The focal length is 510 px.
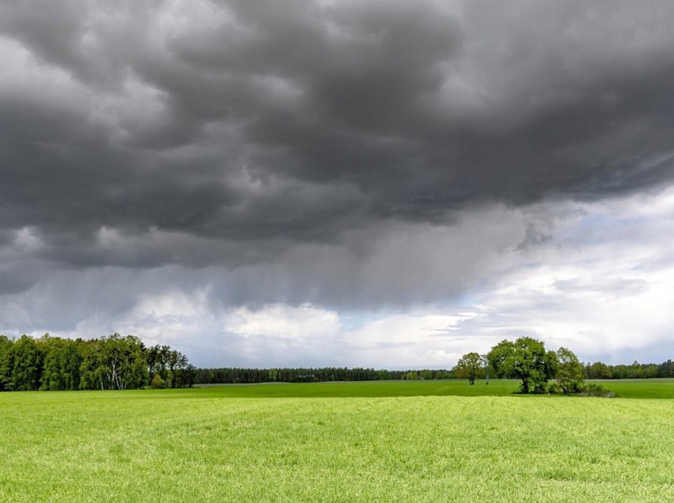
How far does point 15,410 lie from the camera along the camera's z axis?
5738cm

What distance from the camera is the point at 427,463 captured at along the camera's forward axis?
877 inches

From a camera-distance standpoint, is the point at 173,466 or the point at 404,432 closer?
the point at 173,466

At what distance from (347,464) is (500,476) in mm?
6486

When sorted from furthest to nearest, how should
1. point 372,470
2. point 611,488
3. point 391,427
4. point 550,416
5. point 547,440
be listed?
point 550,416
point 391,427
point 547,440
point 372,470
point 611,488

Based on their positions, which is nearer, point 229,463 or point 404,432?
point 229,463

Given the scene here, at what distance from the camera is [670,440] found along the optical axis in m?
28.5

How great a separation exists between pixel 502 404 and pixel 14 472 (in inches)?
1854

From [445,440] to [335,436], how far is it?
6544 mm

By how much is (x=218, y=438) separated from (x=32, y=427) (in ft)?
58.6

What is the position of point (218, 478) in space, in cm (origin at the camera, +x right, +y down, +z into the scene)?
(-461, 882, 1973)

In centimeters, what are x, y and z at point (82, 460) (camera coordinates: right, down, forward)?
(-1218, 1000, 2433)

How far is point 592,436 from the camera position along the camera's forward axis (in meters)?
29.9

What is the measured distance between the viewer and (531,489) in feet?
57.4

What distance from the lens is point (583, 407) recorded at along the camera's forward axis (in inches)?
2066

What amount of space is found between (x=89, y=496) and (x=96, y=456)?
918cm

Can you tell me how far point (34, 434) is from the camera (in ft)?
113

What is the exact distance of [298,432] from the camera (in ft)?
107

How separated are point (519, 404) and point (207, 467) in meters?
43.4

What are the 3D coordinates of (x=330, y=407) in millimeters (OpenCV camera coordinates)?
(-670, 16191, 52781)

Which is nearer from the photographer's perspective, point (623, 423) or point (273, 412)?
point (623, 423)

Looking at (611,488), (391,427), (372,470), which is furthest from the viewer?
(391,427)

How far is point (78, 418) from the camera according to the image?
45344 mm
